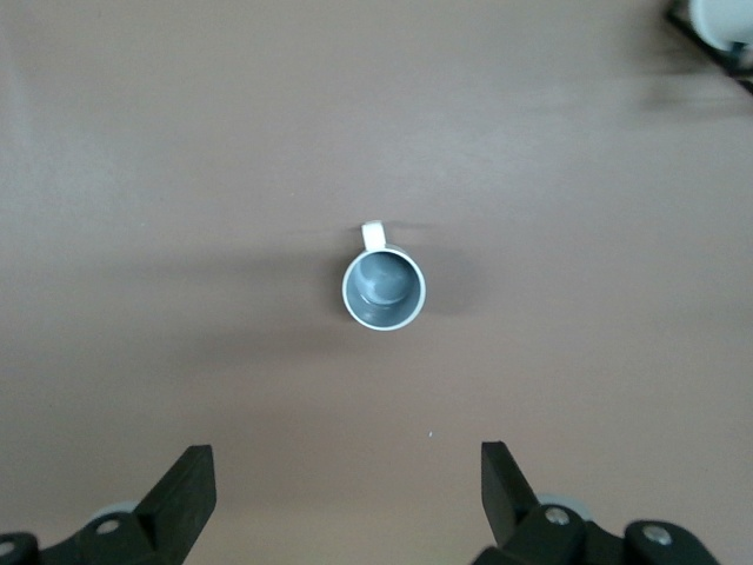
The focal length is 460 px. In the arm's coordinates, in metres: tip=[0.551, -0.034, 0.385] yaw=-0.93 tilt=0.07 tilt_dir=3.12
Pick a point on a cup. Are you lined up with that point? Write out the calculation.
Cup: at (382, 281)
Going straight down, the gripper lands at: (381, 279)
Error right in the picture ~ 0.002 m
Error up in the picture ~ -0.003 m
Picture right, in the arm's axes = (cos(yaw), sin(yaw)) = (cos(-0.93), sin(-0.93)) = (0.598, -0.802)
Picture up, in the arm's axes = (-sin(yaw), cos(yaw)) = (0.802, 0.598)
Move = error right * picture right + error up * picture up = 0.002 * (0.598, -0.802) + (-0.003) * (0.802, 0.598) = (-0.001, -0.003) m
Target = tip + move = (0.551, -0.034) + (-0.001, -0.003) = (0.550, -0.037) m
Length of the move = sqrt((-0.001)**2 + (-0.003)**2) = 0.003 m
Lined up (within 0.02 m)? 0.003 < 0.02, so yes
